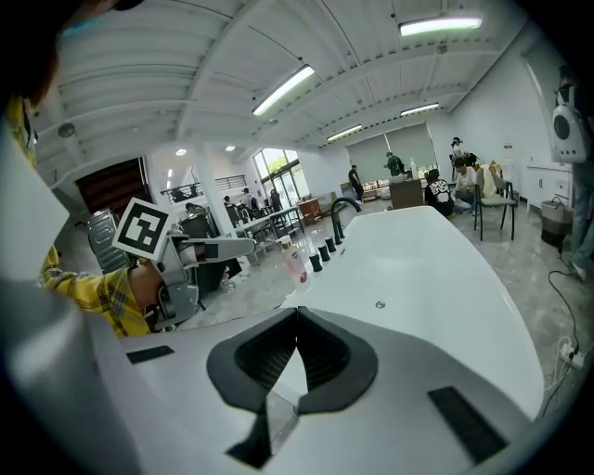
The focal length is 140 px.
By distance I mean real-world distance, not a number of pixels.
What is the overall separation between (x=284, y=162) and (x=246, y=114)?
333.3cm

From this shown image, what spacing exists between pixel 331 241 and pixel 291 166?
5.44 meters

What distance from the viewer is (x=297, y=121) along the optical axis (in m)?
3.05

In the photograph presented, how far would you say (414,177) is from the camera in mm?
1581

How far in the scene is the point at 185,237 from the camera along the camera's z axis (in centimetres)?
15.1

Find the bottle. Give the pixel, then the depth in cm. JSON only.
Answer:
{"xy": [295, 263], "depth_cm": 52.7}

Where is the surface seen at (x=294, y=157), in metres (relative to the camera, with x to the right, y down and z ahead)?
(-0.171, -3.267, 5.186)

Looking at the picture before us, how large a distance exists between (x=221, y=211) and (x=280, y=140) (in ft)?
10.02

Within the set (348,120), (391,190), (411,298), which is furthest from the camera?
(348,120)

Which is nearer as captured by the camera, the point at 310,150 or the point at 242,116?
the point at 242,116

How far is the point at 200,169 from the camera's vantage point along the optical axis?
2068mm

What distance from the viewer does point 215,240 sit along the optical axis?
0.580 ft

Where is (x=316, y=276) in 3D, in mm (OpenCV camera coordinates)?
(77, 174, 616)

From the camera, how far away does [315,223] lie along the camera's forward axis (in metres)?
4.41

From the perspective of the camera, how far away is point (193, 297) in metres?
0.16

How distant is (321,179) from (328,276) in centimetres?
565.2

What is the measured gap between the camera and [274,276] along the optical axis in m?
1.97

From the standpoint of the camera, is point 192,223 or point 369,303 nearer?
point 369,303
